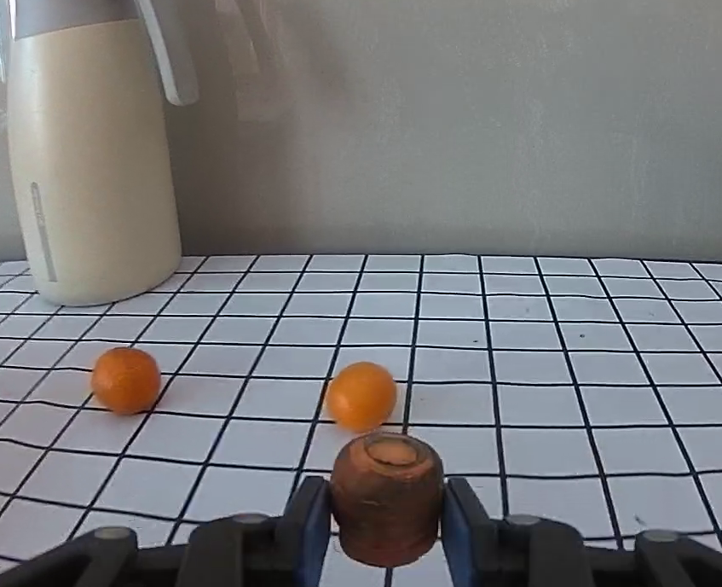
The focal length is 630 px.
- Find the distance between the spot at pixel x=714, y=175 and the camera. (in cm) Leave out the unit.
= 49.7
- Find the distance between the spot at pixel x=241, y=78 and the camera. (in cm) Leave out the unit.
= 52.7
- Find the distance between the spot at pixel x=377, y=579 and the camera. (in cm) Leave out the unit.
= 22.5
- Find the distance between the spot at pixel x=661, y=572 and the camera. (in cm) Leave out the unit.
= 7.3
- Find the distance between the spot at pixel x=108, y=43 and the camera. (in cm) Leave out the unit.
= 41.7
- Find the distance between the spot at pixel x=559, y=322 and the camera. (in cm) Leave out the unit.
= 41.4
